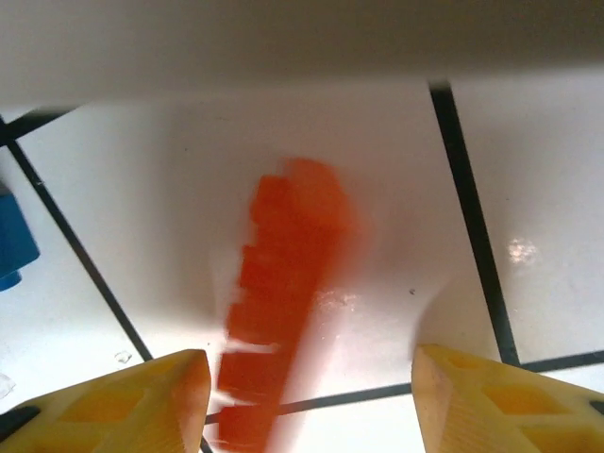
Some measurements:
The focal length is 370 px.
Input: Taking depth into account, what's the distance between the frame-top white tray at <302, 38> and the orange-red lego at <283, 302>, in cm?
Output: 6.2 cm
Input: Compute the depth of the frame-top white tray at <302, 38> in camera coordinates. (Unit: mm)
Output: 73 mm
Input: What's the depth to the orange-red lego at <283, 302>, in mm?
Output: 98 mm
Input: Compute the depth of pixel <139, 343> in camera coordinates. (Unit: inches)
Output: 4.4 in
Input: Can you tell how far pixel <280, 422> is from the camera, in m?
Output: 0.116 m
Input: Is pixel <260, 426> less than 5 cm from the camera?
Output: No
